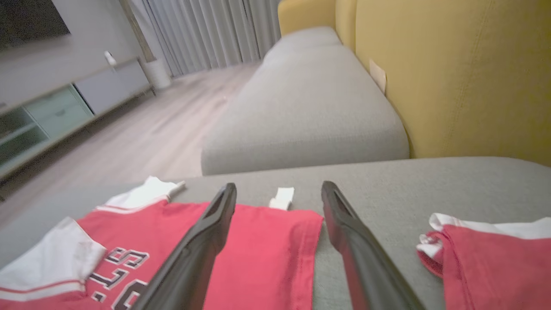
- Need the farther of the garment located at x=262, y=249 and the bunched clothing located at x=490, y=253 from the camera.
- The garment.
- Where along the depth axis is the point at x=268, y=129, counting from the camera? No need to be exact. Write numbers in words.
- Fifty-seven centimetres.
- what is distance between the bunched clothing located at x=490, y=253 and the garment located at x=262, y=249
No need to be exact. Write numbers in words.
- Twenty centimetres.
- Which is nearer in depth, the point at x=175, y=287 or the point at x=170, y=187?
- The point at x=175, y=287.
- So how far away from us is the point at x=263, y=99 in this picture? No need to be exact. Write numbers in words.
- Seventy-one centimetres.
